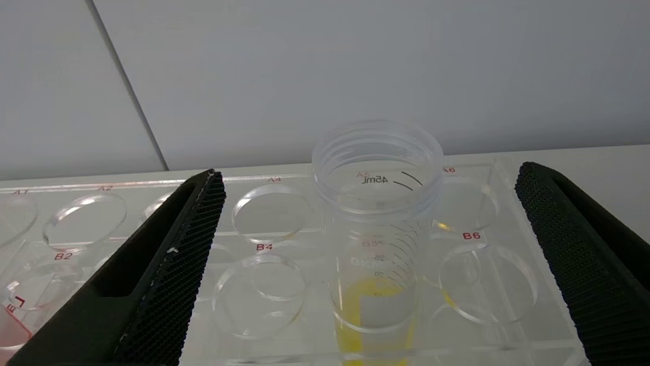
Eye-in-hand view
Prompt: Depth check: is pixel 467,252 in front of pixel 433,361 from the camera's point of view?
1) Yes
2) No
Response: 2

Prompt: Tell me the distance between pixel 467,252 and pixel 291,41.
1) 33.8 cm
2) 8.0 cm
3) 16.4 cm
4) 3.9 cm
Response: 3

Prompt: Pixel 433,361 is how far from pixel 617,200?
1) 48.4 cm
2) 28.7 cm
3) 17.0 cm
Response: 3

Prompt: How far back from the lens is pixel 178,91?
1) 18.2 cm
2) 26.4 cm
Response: 2

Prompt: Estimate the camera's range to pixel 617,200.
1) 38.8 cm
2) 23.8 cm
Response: 2

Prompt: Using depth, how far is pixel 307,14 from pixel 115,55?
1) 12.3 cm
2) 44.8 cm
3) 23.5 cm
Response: 1

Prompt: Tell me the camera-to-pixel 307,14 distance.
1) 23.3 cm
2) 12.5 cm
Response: 1

